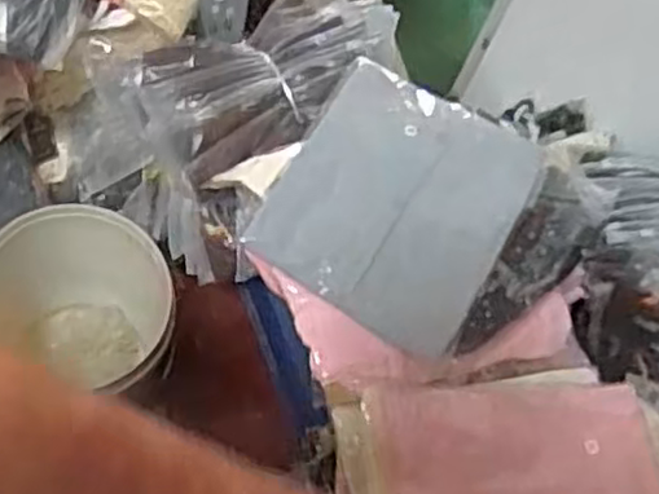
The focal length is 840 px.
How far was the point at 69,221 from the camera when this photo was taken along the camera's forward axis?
1274 mm

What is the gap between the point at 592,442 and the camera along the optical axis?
0.88 metres

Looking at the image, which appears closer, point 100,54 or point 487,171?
point 487,171

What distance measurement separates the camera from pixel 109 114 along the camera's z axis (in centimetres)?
143.0

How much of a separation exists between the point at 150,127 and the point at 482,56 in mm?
676

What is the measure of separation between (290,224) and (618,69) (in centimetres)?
81.2

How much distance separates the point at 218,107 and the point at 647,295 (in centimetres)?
49.3

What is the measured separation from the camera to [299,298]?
876 mm

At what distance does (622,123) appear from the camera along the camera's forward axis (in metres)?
1.46

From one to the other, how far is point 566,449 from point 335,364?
215mm

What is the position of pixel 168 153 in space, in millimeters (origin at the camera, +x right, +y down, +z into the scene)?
(-190, -110, 975)

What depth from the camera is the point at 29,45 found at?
938 mm

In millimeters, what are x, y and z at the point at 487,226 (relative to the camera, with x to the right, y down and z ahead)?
(137, -23, 856)

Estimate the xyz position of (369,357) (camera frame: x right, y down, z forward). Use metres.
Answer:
(0.029, 0.102, 0.855)

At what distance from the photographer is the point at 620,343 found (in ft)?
3.66

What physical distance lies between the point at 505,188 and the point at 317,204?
0.585 ft

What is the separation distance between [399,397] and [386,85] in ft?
1.00

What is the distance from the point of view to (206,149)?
0.96m

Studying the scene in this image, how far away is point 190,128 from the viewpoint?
966 millimetres
